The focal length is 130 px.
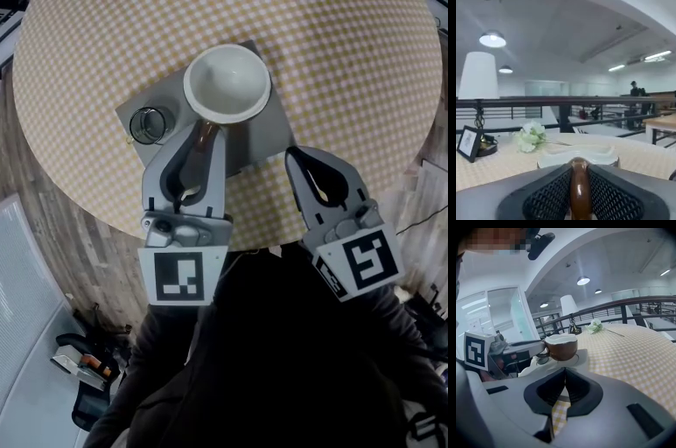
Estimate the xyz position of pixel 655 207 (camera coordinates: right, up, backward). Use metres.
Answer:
(0.049, -0.056, -0.054)

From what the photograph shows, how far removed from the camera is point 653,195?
0.199ft

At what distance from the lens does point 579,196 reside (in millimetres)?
94

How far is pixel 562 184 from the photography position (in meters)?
0.094

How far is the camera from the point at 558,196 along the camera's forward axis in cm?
8.8

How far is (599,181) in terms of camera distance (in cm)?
8.8

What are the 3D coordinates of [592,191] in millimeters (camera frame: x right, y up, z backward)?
(21, -66, -96)

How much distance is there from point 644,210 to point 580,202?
0.169ft

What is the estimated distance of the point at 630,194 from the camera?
0.065 m

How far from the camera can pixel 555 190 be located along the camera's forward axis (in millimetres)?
86

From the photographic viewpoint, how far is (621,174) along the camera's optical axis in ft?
0.279

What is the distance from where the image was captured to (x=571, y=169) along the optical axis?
0.104 metres

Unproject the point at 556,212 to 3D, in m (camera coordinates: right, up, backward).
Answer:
(-0.008, -0.078, -0.086)
